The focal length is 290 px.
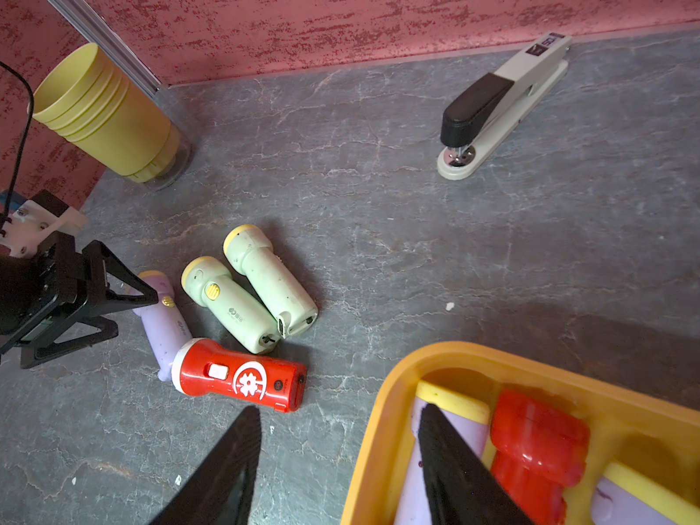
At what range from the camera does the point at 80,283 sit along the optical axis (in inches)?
8.97

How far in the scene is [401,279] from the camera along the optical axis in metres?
0.270

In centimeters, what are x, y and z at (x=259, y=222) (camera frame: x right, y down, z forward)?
(-11.2, -4.5, 35.4)

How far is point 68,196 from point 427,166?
26.85 inches

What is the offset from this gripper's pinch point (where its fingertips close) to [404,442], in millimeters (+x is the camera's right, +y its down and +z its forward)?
(39, 59, 97)

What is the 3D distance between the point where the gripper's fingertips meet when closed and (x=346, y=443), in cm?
16.1

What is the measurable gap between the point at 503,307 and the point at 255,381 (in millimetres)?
206

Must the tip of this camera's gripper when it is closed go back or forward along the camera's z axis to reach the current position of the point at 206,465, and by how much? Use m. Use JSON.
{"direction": "back", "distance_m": 0.026}

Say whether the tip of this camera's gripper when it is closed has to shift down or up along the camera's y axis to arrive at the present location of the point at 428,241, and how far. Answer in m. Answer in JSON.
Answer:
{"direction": "up", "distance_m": 0.068}

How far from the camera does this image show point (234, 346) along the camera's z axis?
0.983 feet

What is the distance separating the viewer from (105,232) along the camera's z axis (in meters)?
0.459

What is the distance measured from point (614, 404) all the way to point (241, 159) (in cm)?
43.8

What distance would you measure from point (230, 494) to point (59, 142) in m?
0.737

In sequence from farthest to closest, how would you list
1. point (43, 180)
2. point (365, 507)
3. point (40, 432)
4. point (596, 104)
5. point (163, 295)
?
point (43, 180) → point (40, 432) → point (163, 295) → point (596, 104) → point (365, 507)

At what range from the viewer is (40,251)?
9.27 inches

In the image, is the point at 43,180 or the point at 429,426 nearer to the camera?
the point at 429,426

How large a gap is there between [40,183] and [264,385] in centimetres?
61.5

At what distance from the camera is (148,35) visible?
520 mm

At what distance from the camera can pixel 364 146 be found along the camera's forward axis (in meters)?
0.345

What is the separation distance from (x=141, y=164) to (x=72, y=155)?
293mm

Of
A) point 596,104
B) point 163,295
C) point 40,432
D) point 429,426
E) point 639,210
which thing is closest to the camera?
point 429,426

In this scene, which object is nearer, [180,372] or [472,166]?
[180,372]

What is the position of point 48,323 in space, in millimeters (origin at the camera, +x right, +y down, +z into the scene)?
(-237, 45, 219)

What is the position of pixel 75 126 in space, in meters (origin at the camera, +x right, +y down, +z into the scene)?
(-0.332, -0.153, 0.336)

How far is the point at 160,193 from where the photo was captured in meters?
0.449

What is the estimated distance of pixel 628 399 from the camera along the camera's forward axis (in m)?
0.143

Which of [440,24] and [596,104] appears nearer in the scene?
[596,104]
